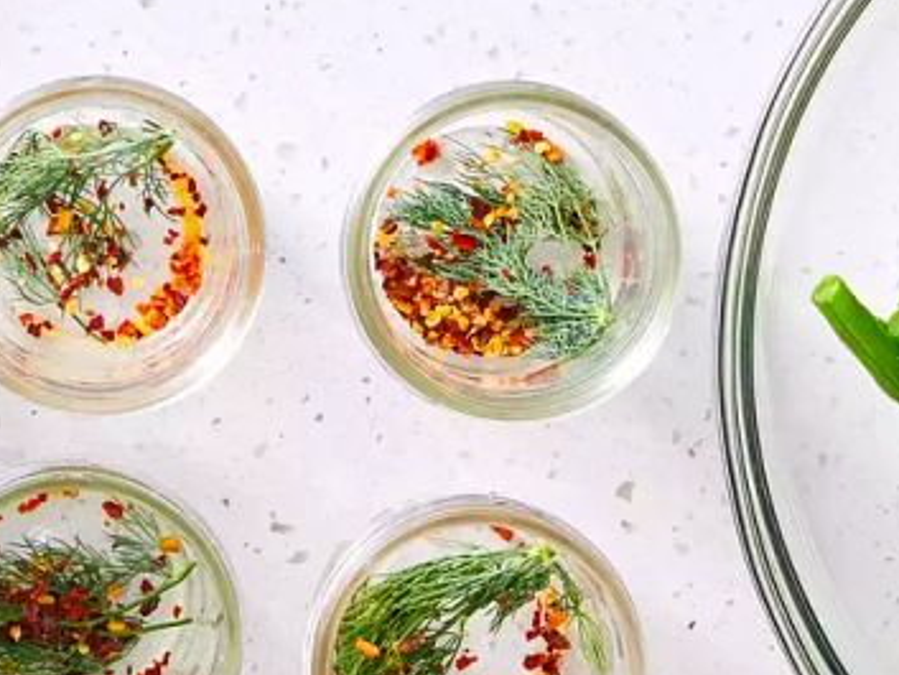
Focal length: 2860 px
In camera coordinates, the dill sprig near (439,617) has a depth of 676 mm.
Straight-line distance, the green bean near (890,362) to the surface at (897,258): 47 mm.
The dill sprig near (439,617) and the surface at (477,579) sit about 13 mm from each other.
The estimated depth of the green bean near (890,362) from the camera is 640 mm.
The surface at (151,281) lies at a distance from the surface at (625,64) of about 124 mm.
